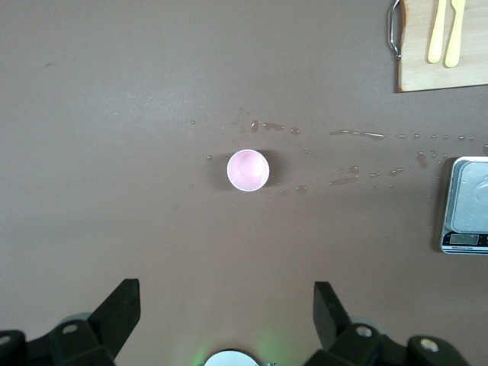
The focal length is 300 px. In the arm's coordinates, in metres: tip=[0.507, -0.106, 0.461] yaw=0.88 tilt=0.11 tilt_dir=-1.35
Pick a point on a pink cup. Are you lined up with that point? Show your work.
Pink cup: at (248, 170)
Where the gripper would land: (254, 183)
Offset right in the picture ≈ -0.013 m
Offset up in the picture ≈ 0.023 m
Picture right, in the arm's axes = (cos(yaw), sin(yaw)) = (cos(0.88), sin(0.88)) = (0.637, 0.771)
Picture up, in the arm's axes = (-sin(yaw), cos(yaw)) = (-0.771, 0.637)
Move = offset right × picture right + offset up × picture up = -0.013 × (0.637, 0.771) + 0.023 × (-0.771, 0.637) = (-0.026, 0.005) m
Goal = tip + move = (0.507, -0.106) + (-0.026, 0.005) = (0.481, -0.101) m
Distance to move = √((-0.026)² + 0.005²) = 0.026 m
Lined up (within 0.02 m)? 0.026 ≥ 0.02, so no
